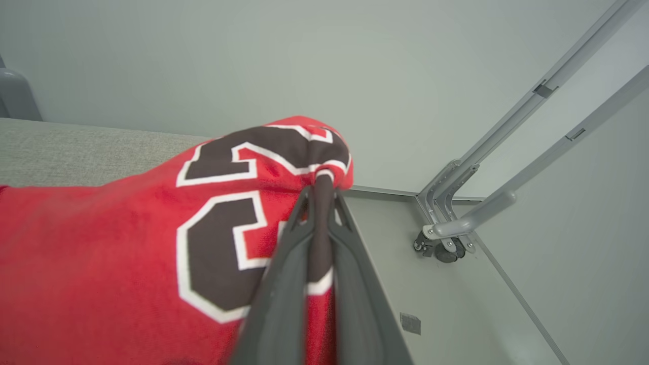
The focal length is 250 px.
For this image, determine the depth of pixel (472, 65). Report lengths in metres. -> Approximately 0.515 meters.
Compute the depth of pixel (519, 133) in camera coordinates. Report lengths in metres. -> Approximately 0.642 meters.
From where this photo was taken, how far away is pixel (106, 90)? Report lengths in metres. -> Approximately 0.384 meters.
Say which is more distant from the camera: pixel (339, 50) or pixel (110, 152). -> Pixel (339, 50).
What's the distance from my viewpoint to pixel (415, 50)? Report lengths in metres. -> Approximately 0.462 meters.
